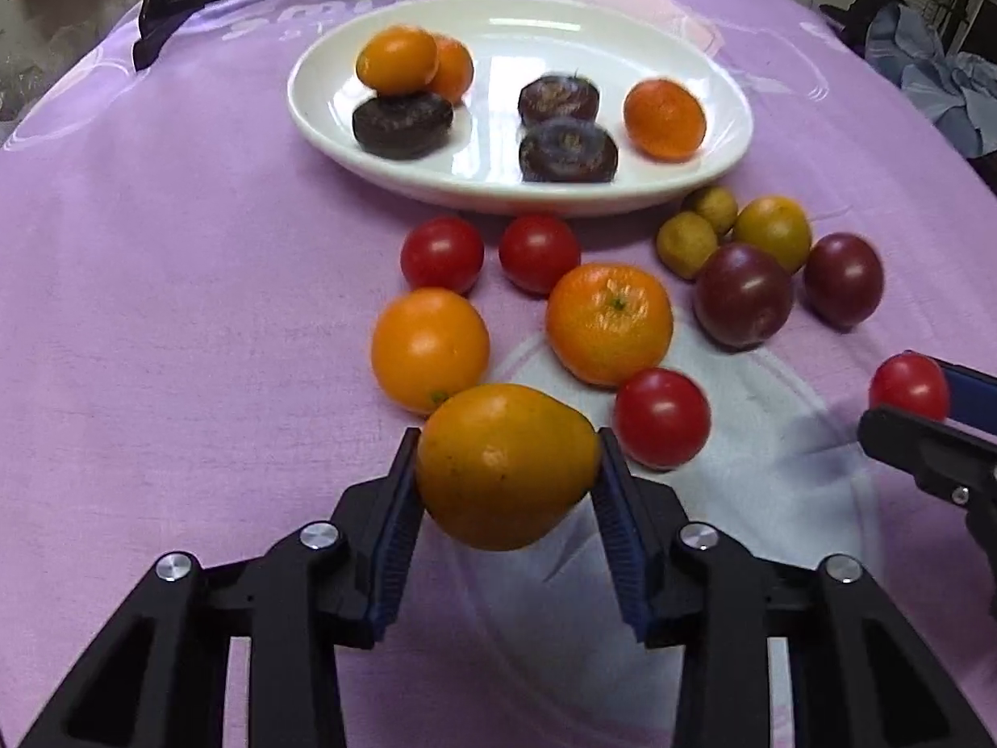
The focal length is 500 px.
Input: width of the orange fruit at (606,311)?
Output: 4.2 cm
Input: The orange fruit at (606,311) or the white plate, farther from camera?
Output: The white plate
